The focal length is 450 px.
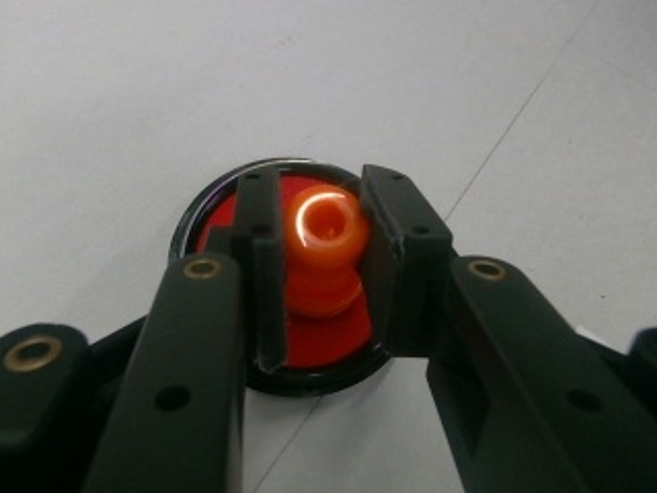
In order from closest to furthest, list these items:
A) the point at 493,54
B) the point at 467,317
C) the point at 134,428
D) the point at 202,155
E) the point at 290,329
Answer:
the point at 134,428
the point at 467,317
the point at 290,329
the point at 202,155
the point at 493,54

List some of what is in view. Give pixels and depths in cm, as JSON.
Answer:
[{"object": "orange knob-shaped stamp", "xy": [321, 247], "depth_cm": 9.9}]

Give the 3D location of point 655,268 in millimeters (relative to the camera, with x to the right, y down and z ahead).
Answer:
(108, 7, 156)

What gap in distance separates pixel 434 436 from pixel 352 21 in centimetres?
15.2

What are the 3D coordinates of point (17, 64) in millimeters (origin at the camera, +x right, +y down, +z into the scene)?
(-107, -63, 143)

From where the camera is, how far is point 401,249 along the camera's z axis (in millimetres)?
81

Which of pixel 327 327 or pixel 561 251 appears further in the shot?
pixel 561 251

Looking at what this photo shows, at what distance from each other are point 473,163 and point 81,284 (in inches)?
5.22

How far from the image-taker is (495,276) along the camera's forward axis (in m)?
0.078

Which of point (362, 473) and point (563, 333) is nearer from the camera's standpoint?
point (563, 333)

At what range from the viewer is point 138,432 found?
0.150ft

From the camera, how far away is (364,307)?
0.114 m

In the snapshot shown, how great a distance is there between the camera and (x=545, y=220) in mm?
156

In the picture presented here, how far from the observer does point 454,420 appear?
0.076 m

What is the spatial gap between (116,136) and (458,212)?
0.377 feet

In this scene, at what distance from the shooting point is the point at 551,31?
7.70 inches

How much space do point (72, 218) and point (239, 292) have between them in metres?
0.085

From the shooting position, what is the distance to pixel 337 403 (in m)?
0.120
